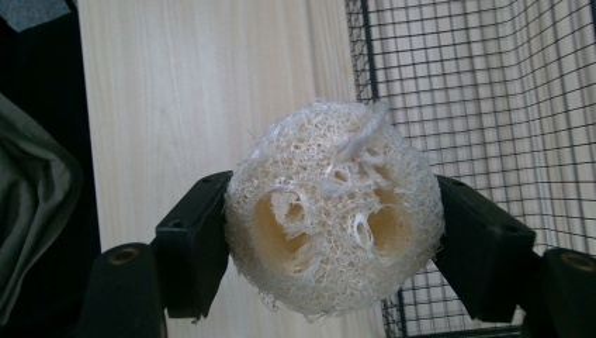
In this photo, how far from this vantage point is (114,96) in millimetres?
279

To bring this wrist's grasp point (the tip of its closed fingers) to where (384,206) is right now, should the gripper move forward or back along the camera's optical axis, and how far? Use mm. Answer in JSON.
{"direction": "back", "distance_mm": 41}

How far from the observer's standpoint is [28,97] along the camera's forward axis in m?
0.361

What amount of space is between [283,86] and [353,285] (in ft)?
0.746

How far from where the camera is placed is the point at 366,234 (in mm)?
72

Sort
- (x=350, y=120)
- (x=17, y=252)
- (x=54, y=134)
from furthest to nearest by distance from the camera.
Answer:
1. (x=54, y=134)
2. (x=17, y=252)
3. (x=350, y=120)

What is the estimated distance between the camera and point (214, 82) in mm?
277

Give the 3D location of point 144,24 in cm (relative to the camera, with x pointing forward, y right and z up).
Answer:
(28.1, -14.2, 13.3)

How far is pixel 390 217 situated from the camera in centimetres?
7.3

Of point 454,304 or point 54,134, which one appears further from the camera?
point 54,134

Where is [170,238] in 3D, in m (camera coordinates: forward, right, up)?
(0.064, -0.027, -0.015)

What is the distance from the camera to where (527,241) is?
62mm

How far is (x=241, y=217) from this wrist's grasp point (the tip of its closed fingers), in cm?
4.5

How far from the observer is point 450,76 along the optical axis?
0.885 feet

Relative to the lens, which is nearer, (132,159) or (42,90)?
(132,159)

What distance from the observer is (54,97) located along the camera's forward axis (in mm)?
363

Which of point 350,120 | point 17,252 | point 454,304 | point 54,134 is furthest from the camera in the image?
point 54,134

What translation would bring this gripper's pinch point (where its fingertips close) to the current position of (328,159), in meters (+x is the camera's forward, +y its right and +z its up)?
(-0.045, -0.002, 0.009)

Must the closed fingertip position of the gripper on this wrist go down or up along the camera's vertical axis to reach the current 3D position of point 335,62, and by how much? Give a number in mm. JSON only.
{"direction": "up", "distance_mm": 102}

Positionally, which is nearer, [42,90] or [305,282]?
[305,282]

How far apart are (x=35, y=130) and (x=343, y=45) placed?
375 mm

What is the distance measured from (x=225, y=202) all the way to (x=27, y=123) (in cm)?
42.1

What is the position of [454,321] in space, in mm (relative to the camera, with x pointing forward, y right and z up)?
(262, 136, -132)

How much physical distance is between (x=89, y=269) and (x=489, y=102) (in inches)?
18.60

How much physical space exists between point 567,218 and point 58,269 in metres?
0.536

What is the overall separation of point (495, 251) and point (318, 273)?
0.038m

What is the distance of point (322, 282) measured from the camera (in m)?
0.073
